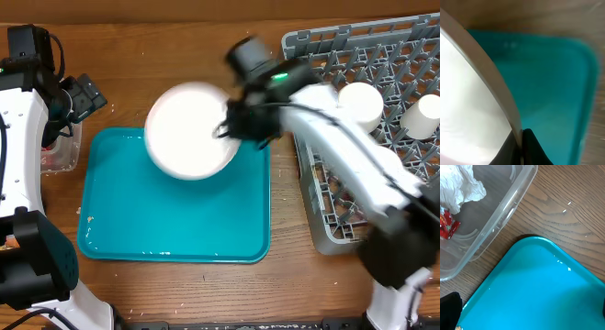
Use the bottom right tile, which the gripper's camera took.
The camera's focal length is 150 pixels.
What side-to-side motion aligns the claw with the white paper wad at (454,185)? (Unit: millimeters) For the fingers to line up with the white paper wad at (454,185), the hand should shift 93 millimetres left.
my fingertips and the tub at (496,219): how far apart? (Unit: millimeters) From the fingertips, the distance to the tub at (496,219) comes to 78 millimetres.
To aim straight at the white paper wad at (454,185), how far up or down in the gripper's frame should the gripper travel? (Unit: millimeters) To bring the jaws onto the white paper wad at (454,185) vertically in the wrist view, the gripper should travel 61 millimetres up.
